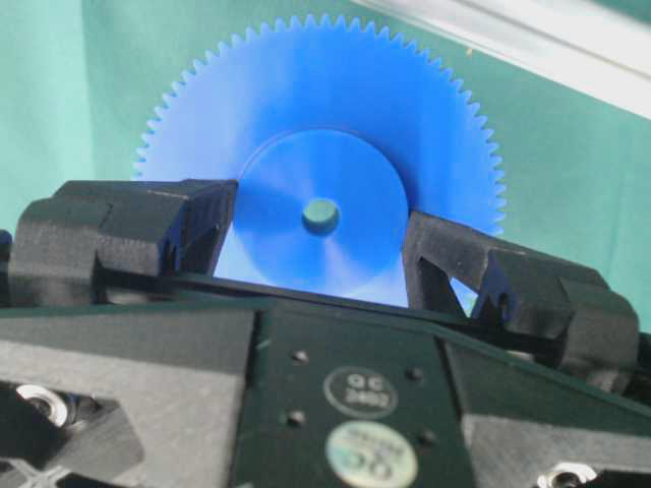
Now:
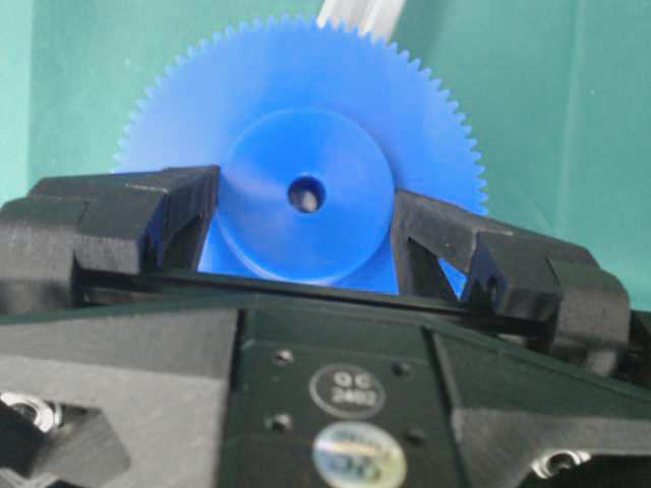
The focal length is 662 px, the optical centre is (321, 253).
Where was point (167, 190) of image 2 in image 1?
moved
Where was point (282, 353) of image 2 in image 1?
moved
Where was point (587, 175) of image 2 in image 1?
out of view
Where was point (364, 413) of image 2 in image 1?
moved
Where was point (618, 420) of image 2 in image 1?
moved
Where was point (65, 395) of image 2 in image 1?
moved
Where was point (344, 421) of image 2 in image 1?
moved
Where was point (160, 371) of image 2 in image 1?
moved
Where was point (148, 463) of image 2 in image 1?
moved
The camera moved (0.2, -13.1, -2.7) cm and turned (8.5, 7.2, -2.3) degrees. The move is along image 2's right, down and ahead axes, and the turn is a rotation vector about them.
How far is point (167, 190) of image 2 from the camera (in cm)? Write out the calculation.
Match in image 1: it moved, so can't triangulate
Estimated depth: about 13.3 cm
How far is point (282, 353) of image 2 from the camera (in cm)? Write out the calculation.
Match in image 1: it moved, so can't triangulate
Estimated depth: about 9.0 cm
